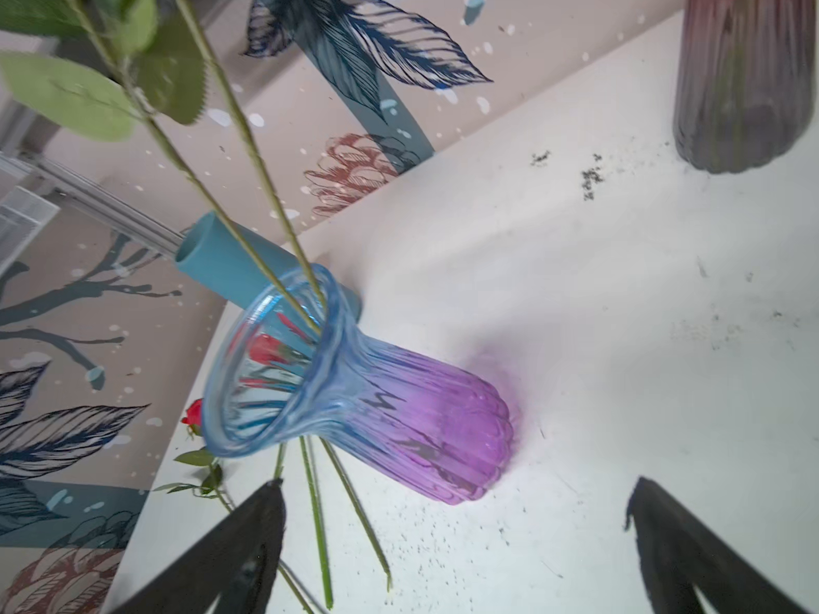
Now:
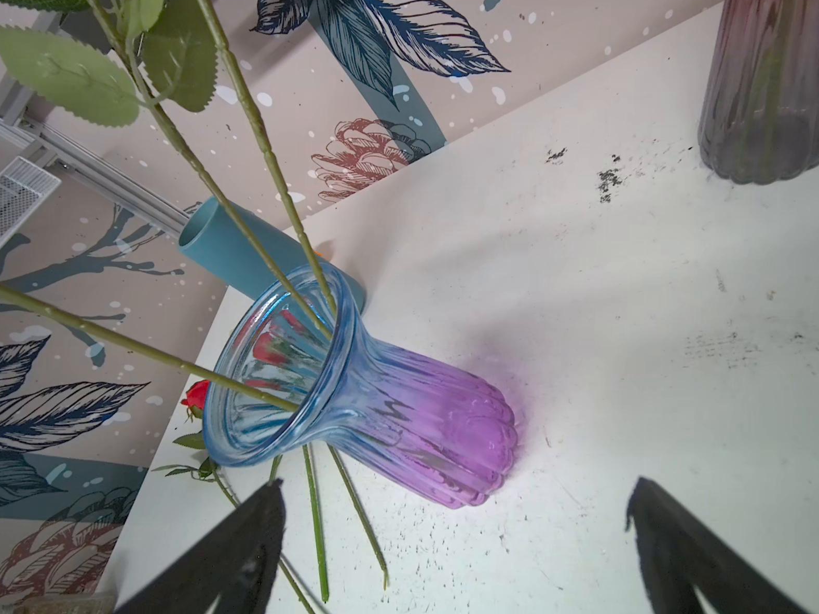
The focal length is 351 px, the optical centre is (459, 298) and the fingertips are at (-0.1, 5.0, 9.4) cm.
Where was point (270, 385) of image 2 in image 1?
[265, 383]
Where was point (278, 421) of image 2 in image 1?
[274, 416]
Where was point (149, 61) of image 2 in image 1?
[143, 81]
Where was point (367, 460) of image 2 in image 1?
[364, 455]
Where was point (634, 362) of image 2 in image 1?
[623, 350]
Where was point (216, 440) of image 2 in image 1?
[214, 435]
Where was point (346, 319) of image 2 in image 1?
[335, 313]
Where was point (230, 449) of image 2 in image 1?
[226, 441]
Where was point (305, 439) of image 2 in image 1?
[299, 429]
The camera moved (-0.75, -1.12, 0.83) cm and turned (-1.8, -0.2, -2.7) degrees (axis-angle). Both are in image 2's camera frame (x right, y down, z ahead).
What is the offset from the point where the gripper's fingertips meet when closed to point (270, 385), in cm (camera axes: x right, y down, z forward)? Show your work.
Same point in image 1: (265, 383)
Lens distortion: small
Without the rotation = (265, 383) rotated by (1.8, 0.2, 2.7) degrees = (264, 362)
Disparity in y = 362 − 385 = -23 px
Pixels from centre = 362 − 298 = 64 px
Depth = (focal length × move down − pixels from centre × move ahead) / disparity = (351 × (-1.12) − 64 × 0.83) / (-23) = (-393.12 − 53.12) / (-23) = -446.24 / (-23) = 19.4 cm
Right of the camera ≈ -10.5 cm
Down from the camera ≈ 4.5 cm
Offset = (right, down, depth) − fingertips = (-10.5, 4.5, 19.4) − (-0.1, 5.0, 9.4) = (-10.4, -0.5, 10.0) cm
Between the fingers? no
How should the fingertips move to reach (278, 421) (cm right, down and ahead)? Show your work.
Same point in image 1: (274, 416)
Lens distortion: small
Without the rotation = (274, 416) rotated by (1.8, 0.2, 2.7) degrees = (272, 395)
Disparity in y = 395 − 421 = -26 px
Pixels from centre = 395 − 298 = 97 px
Depth = (focal length × move down − pixels from centre × move ahead) / disparity = (351 × (-1.12) − 97 × 0.83) / (-26) = (-393.12 − 80.51) / (-26) = -473.63 / (-26) = 18.2 cm
Right of the camera ≈ -9.4 cm
Down from the camera ≈ 6.0 cm
Offset = (right, down, depth) − fingertips = (-9.4, 6.0, 18.2) − (-0.1, 5.0, 9.4) = (-9.3, 1.0, 8.8) cm
Between the fingers? no
